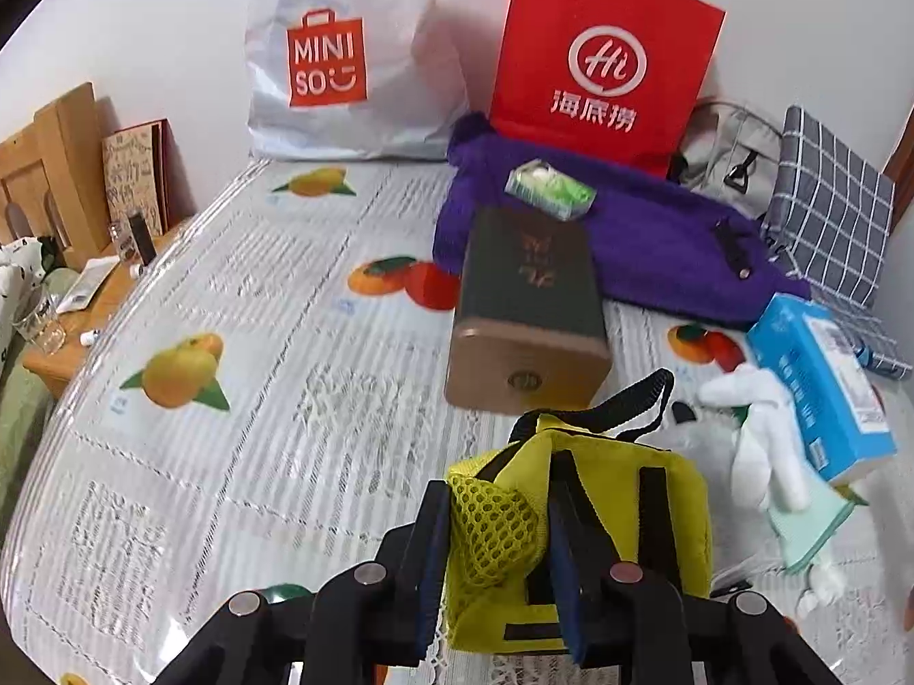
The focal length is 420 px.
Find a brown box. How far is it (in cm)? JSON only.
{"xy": [529, 317], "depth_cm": 20.2}
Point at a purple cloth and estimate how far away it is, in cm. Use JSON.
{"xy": [638, 240], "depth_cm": 38.6}
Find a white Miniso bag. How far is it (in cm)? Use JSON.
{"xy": [346, 42], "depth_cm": 26.1}
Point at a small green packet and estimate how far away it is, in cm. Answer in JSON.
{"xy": [549, 186], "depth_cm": 36.9}
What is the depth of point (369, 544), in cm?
18.3
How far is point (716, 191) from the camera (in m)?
0.44
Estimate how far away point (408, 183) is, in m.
0.38
